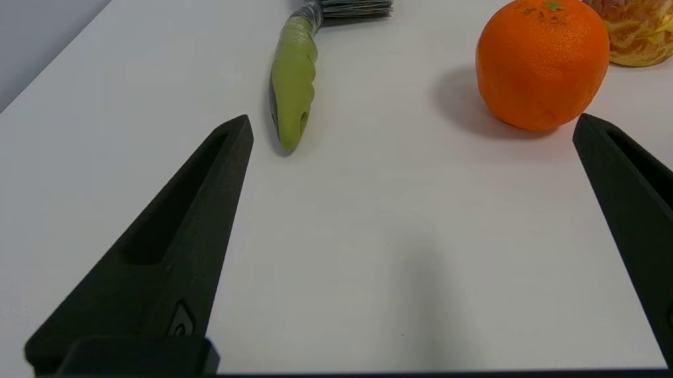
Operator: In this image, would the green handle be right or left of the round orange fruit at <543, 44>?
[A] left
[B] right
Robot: A
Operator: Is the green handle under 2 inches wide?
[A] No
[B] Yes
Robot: B
